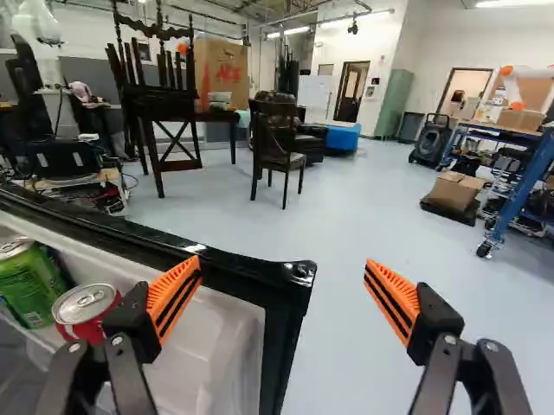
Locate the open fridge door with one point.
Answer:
(235, 267)

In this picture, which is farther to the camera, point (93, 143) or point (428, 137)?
point (428, 137)

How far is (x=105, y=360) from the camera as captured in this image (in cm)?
9.8

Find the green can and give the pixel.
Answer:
(30, 286)

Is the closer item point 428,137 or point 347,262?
point 347,262

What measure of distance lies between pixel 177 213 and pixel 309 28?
7847 mm

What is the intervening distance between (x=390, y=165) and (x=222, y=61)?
3.305 metres

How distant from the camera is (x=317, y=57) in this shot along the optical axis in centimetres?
685.4

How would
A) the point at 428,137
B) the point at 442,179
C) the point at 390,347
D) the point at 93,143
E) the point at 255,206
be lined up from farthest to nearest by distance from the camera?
the point at 428,137, the point at 442,179, the point at 255,206, the point at 93,143, the point at 390,347

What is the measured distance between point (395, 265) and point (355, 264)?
0.296 metres

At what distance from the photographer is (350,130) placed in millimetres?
3977

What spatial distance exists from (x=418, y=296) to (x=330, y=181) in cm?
280.5

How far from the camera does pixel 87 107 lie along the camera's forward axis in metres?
1.969

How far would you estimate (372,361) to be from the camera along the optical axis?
2.876 feet

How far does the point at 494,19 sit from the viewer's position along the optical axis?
15.352ft

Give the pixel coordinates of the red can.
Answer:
(82, 316)

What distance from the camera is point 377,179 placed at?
312.3 centimetres

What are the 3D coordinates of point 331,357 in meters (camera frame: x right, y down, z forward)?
(0.190, 0.601, 0.869)

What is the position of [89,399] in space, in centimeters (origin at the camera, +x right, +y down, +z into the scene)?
(-9.0, 8.4, 9.0)

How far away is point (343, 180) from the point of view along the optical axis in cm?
291.9
